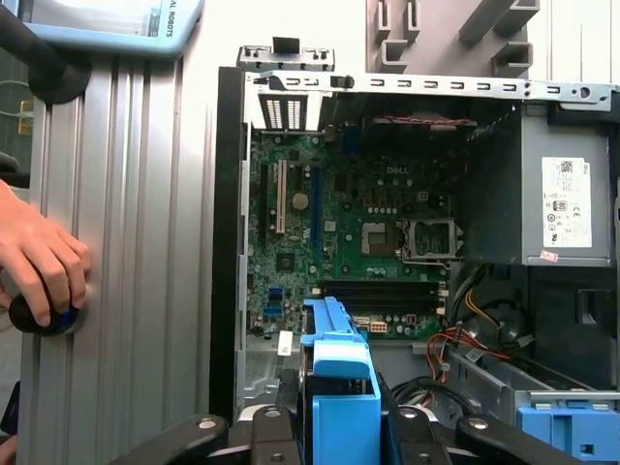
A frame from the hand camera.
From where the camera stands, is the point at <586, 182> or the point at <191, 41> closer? point at <586, 182>
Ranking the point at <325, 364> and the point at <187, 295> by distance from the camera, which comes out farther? point at <187, 295>
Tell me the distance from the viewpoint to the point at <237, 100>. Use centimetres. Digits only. 30.5
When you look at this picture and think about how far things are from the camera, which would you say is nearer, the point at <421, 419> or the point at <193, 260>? point at <421, 419>
